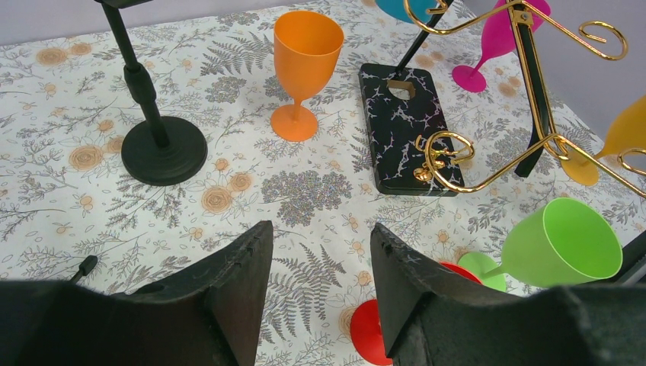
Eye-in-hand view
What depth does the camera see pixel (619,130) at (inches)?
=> 20.0
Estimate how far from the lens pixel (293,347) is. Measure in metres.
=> 0.371
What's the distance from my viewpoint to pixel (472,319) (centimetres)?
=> 4.7
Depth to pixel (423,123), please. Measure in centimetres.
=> 55.5
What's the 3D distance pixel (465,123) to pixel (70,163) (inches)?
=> 24.6
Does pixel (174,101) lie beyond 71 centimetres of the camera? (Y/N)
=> N
